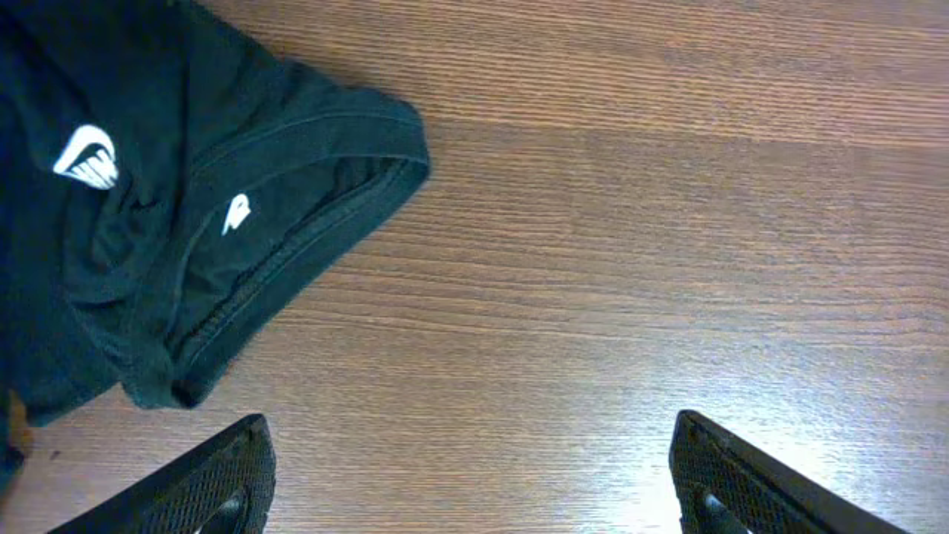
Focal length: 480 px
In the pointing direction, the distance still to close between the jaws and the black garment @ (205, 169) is 0.124 meters.
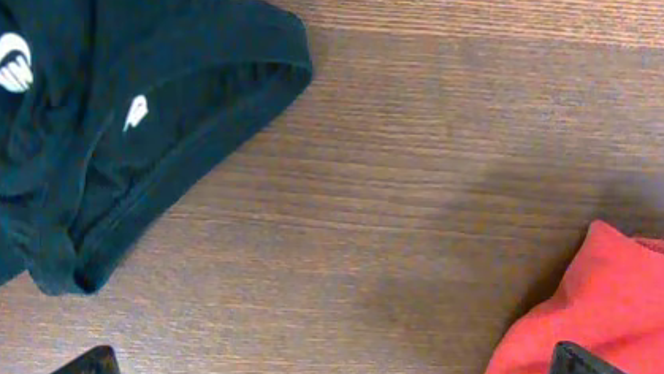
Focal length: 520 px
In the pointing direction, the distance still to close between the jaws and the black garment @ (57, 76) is 0.166 meters.
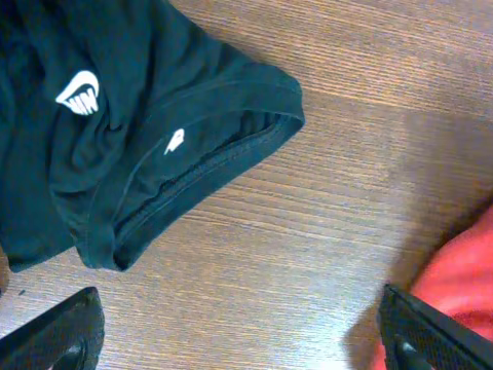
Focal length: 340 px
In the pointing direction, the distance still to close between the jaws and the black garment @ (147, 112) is 0.130 meters.
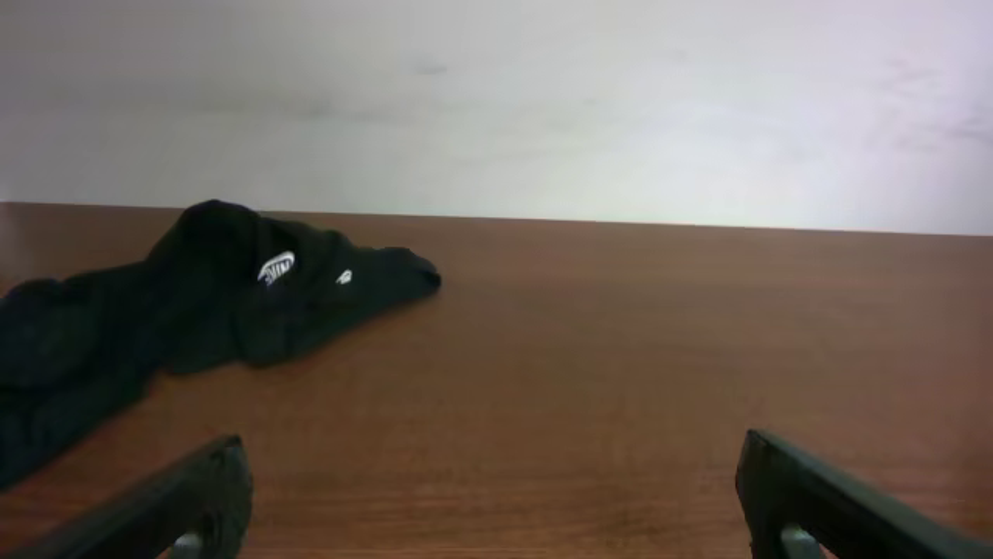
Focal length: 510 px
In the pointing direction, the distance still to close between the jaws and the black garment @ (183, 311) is 0.265 meters.
